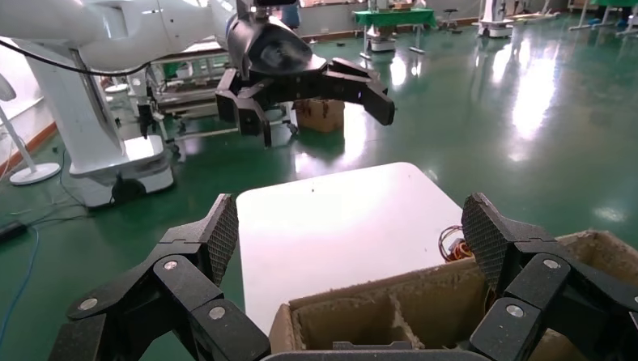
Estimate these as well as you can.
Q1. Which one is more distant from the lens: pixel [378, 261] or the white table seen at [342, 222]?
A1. The white table seen at [342, 222]

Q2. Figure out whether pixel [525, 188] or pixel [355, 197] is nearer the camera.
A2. Pixel [355, 197]

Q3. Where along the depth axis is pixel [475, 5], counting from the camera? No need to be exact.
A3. ~22 feet

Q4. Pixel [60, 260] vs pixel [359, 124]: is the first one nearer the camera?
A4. Yes

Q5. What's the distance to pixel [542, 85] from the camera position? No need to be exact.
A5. ~13 feet

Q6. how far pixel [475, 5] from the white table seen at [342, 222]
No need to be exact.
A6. ~25 feet

